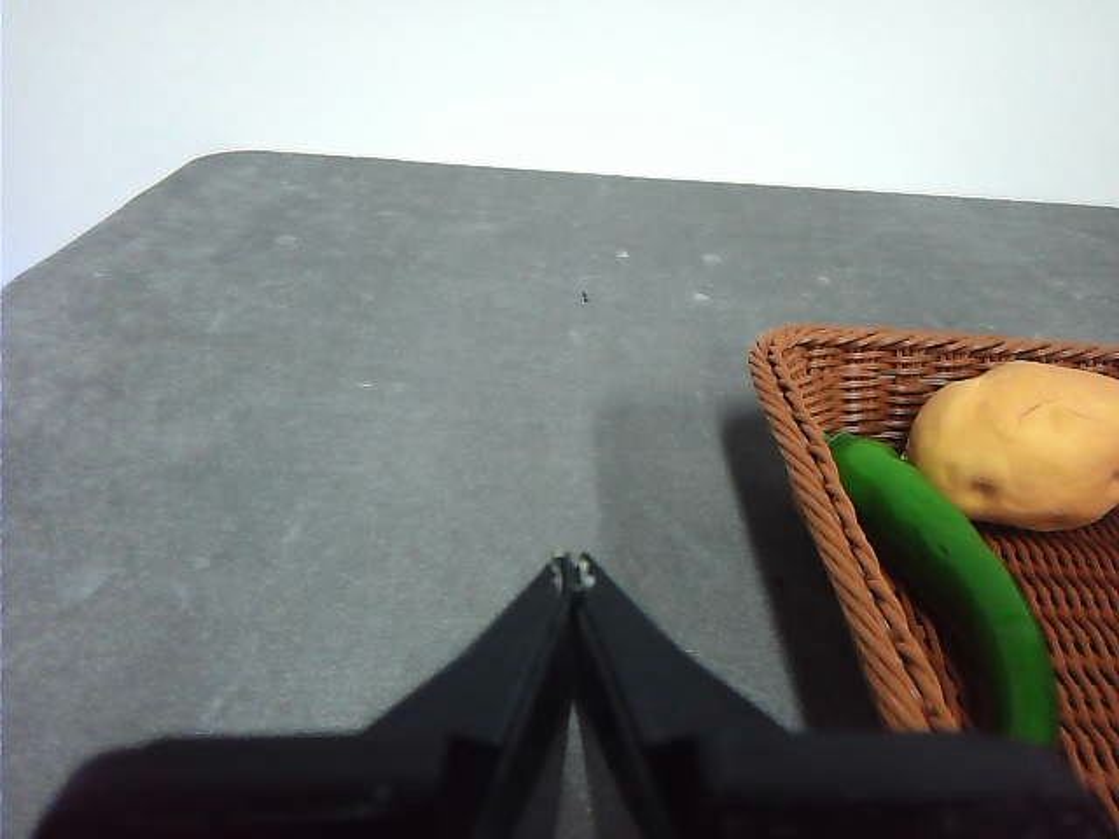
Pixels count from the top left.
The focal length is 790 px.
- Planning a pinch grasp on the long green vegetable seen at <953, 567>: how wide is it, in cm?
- 2.9 cm.
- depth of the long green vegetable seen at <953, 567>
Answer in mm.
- 266 mm.
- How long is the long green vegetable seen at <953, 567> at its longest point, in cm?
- 12.4 cm.
